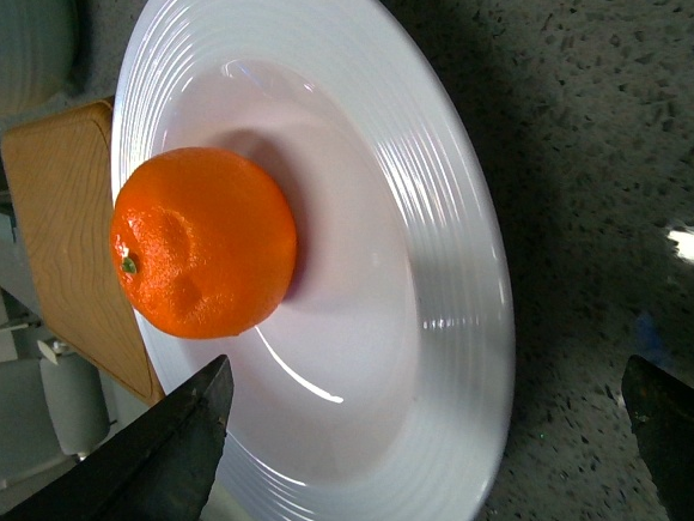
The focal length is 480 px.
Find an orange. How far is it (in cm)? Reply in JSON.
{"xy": [204, 229], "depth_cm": 15.3}
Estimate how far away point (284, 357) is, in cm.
21.0
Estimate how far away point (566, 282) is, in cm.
12.9
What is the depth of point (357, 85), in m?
0.12
